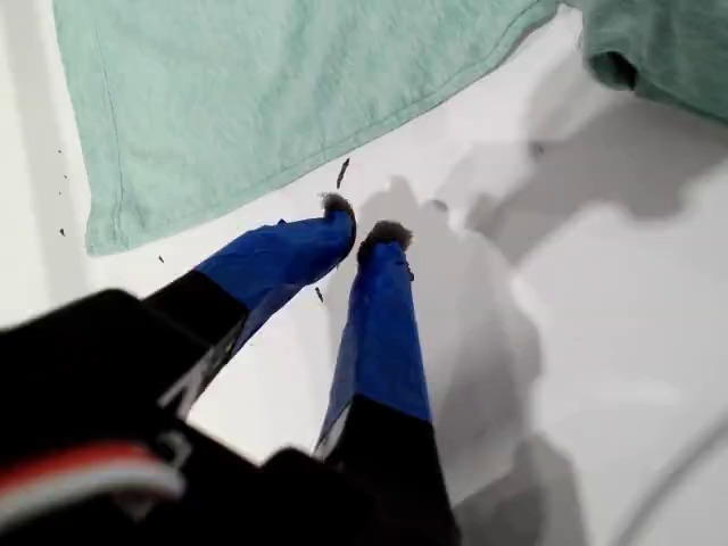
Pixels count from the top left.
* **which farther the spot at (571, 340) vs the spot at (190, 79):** spot at (190, 79)
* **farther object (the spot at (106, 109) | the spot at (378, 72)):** spot at (106, 109)
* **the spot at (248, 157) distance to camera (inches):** 9.6
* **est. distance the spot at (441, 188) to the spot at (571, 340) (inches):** 2.8
